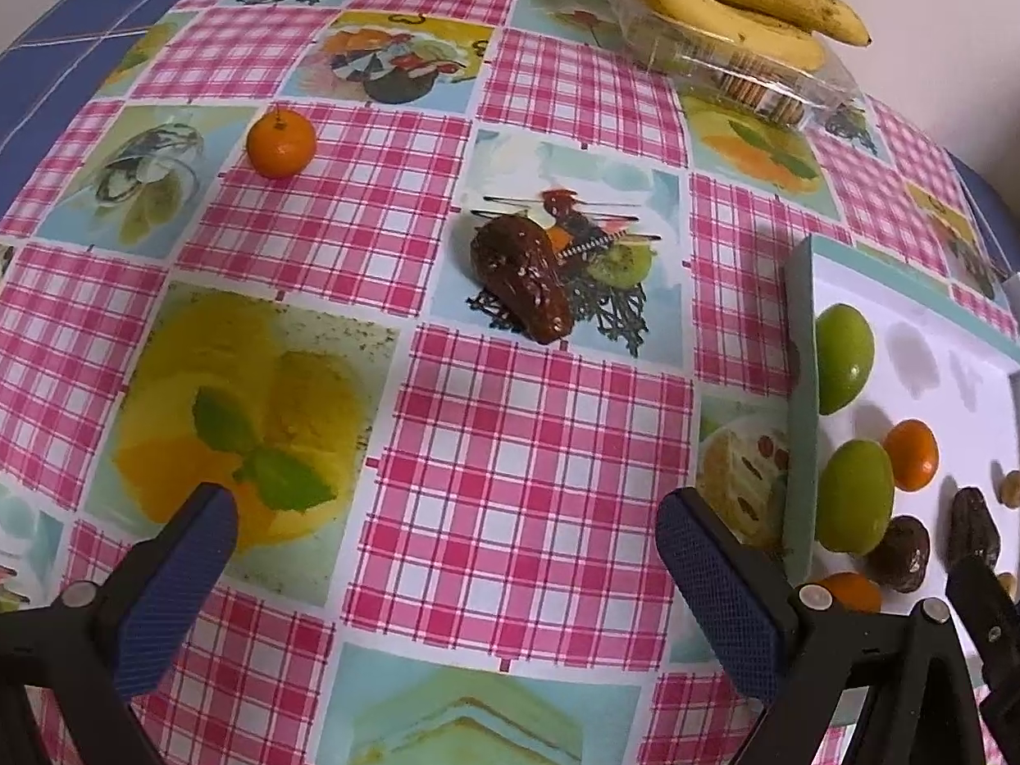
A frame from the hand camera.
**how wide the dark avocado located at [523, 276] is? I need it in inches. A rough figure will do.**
Maybe 1 in.

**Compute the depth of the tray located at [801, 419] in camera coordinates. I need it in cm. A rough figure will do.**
Maybe 18 cm.

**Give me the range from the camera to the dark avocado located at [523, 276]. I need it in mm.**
190 mm from the camera.

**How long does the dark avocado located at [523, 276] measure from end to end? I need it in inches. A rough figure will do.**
I'd guess 2 in.

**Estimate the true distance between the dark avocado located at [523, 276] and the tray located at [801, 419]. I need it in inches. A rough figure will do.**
Approximately 5 in.

